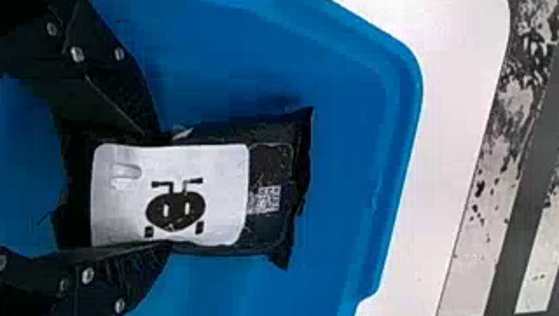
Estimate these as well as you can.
closer to camera (the point at x=502, y=102 vs the point at x=556, y=152)	point at x=502, y=102
camera range to the point at x=540, y=27 (m)	1.71
camera-to-point at x=510, y=285 distance (m)	1.95
closest between the point at x=453, y=42 and the point at x=537, y=77	point at x=453, y=42
